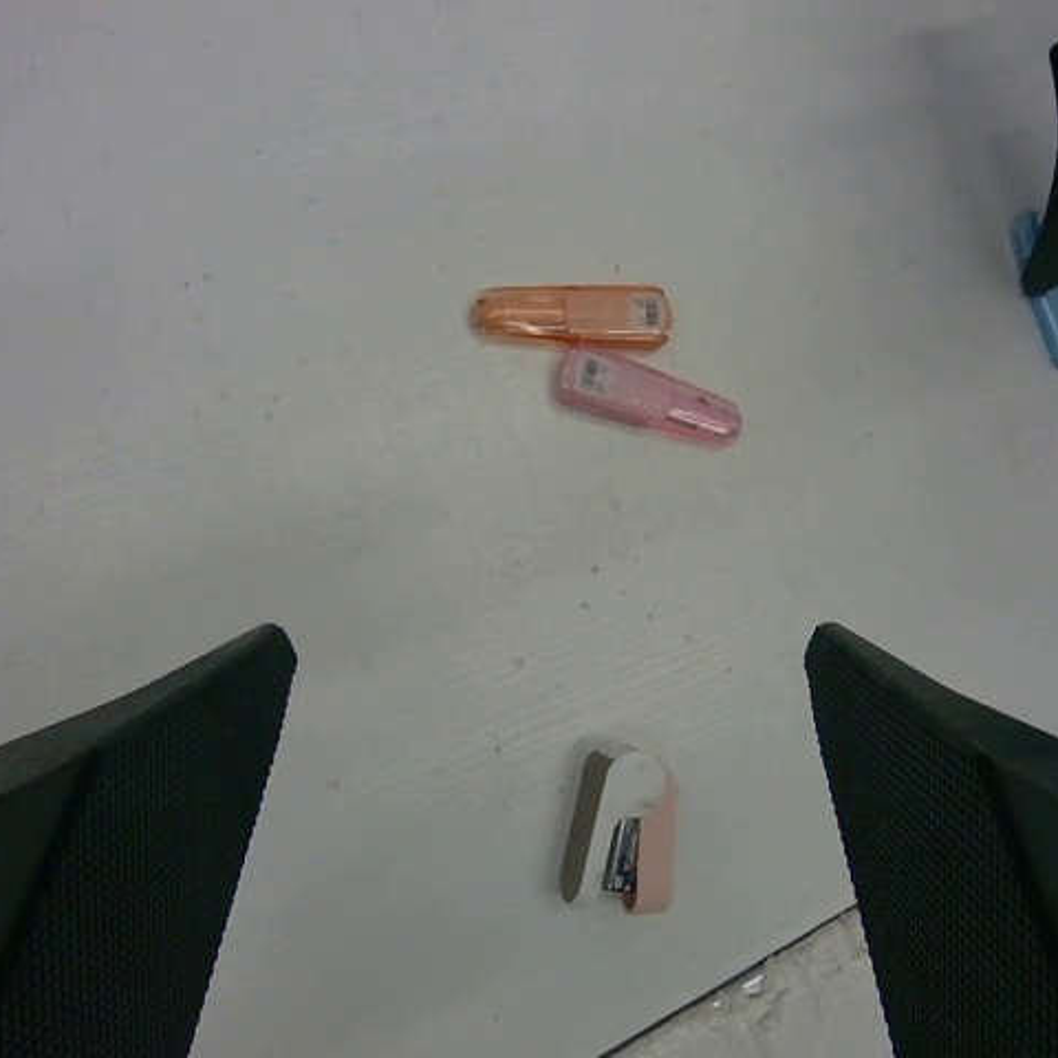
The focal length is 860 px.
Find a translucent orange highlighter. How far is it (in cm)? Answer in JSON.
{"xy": [613, 318], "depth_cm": 36.4}
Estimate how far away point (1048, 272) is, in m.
0.427
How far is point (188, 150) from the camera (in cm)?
33.0
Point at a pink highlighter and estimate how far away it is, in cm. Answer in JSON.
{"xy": [613, 386], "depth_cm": 36.2}
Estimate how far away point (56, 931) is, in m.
0.083
